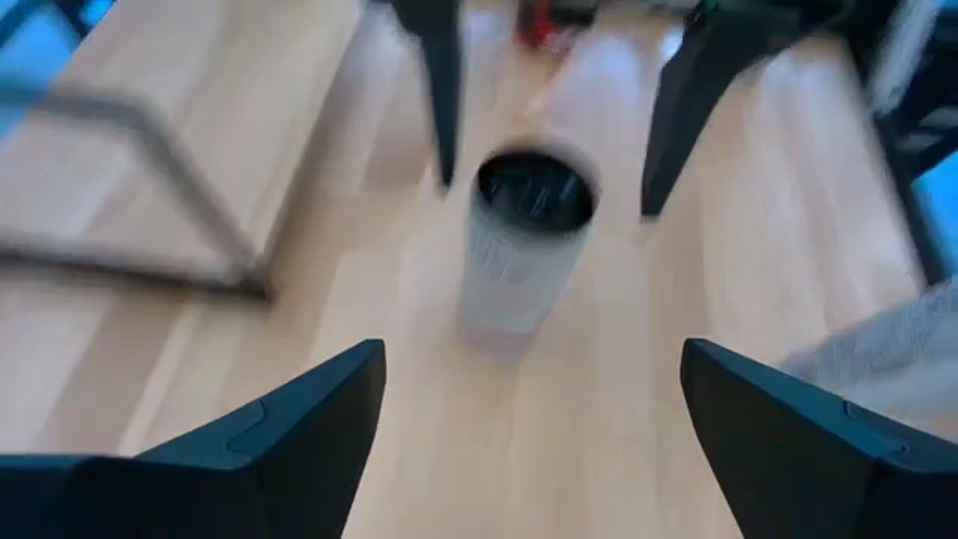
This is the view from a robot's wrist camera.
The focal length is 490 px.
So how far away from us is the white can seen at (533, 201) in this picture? 0.223 m.
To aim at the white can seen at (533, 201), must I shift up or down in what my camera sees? Up, in the camera frame.
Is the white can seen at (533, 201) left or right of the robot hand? Right, judging by the image.
